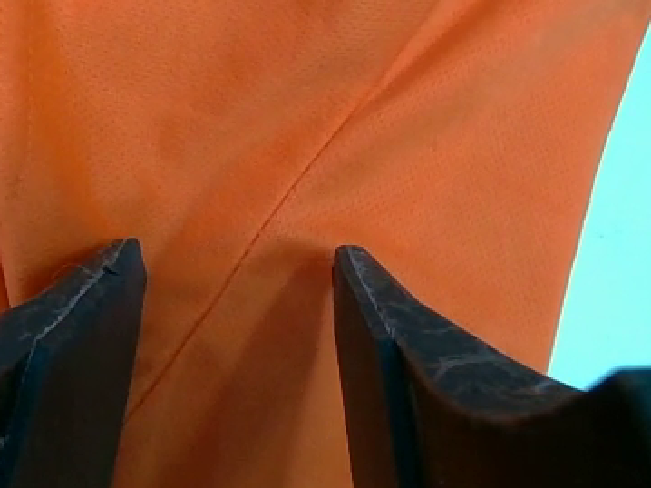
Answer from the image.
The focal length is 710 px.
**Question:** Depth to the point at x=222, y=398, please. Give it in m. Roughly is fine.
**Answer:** around 0.16 m

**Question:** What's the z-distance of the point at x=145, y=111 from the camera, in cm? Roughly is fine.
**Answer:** around 15 cm

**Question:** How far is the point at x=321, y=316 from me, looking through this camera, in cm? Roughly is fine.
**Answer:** around 16 cm

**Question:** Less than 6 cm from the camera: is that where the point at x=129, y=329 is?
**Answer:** no

